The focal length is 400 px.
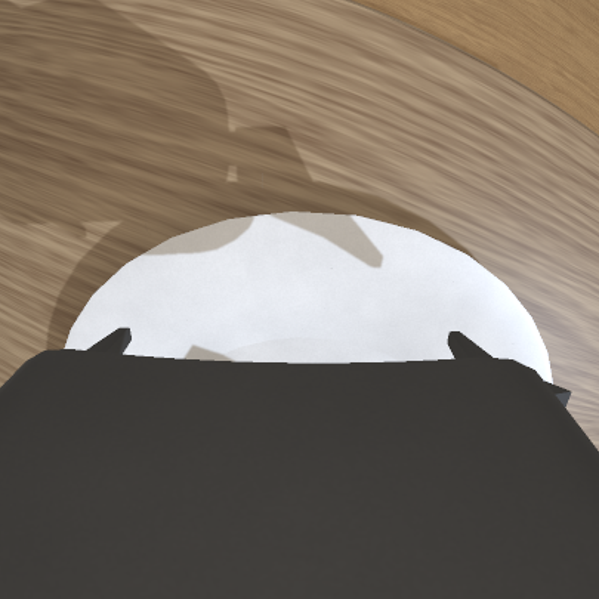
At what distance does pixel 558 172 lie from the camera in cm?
13.7

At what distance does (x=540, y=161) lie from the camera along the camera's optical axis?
0.447ft

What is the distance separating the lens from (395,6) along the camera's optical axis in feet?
2.713

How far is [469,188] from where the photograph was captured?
0.142 metres

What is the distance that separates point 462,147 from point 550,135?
0.043m

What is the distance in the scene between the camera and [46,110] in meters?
0.131

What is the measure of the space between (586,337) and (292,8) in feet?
0.678

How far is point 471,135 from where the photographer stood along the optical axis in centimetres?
13.4

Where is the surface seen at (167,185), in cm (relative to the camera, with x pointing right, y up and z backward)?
(-5.2, 4.3, -14.4)

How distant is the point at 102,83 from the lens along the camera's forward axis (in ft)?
0.419

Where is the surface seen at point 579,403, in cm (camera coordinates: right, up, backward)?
(16.0, -6.5, -18.7)

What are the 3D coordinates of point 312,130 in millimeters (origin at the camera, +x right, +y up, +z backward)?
(4, 61, -135)

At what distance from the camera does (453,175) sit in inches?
5.52

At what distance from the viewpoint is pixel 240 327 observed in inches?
6.27
